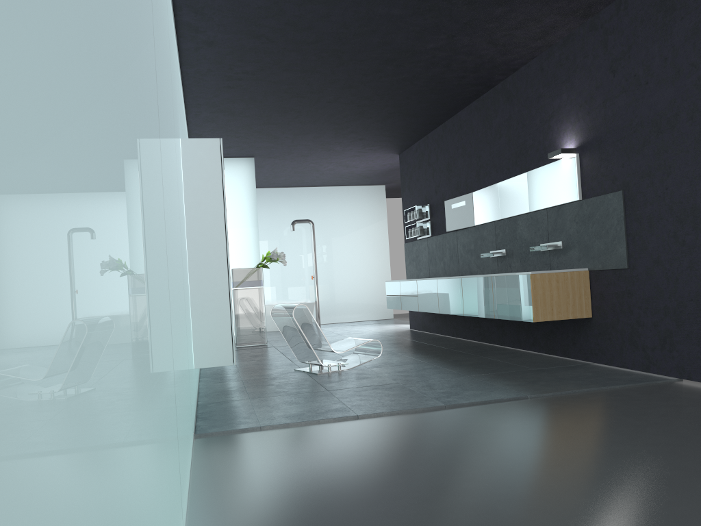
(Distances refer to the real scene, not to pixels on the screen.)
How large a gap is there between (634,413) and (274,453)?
2.68 m

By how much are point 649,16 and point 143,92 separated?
546 cm

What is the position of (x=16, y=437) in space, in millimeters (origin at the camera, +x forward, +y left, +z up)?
(513, 283, -136)

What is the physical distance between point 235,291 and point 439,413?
7220mm

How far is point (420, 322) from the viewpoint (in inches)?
490

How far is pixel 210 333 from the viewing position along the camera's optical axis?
5852 mm

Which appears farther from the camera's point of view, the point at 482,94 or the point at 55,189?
the point at 482,94

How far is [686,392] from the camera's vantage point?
5.16 m

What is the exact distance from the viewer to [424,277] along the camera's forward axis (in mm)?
12029

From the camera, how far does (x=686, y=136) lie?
539cm

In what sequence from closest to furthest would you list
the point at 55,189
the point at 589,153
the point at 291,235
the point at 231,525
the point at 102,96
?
the point at 55,189 → the point at 102,96 → the point at 231,525 → the point at 589,153 → the point at 291,235

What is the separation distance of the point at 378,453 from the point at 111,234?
3106 mm

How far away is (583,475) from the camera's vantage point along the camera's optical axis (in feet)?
10.6

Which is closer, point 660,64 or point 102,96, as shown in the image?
point 102,96

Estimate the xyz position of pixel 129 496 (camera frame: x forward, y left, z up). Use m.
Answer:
(1.14, 0.42, -0.41)

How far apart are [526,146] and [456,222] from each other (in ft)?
7.63

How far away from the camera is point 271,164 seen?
43.5ft

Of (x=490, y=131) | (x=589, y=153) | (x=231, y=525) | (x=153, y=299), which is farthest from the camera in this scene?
(x=490, y=131)

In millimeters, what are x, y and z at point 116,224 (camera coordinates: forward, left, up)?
(1186, 457, 101)

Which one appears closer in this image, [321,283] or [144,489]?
[144,489]

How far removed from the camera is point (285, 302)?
50.1ft

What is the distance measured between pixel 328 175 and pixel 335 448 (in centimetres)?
1165

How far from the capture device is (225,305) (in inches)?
232
